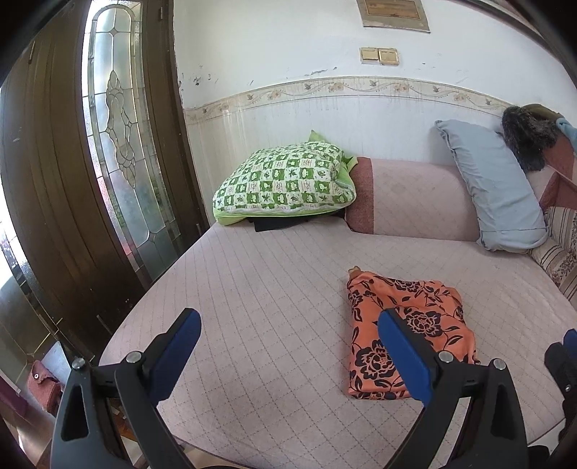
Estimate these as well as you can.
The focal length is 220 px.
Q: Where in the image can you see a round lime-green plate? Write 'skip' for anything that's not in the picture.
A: skip
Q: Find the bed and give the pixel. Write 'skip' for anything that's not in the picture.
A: (260, 289)
